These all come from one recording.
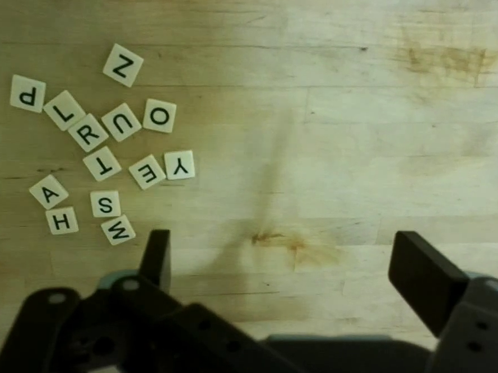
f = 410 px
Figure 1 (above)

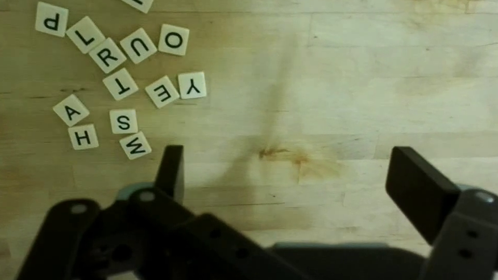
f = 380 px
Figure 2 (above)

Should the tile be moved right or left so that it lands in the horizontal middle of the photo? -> right
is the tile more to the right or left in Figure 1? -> left
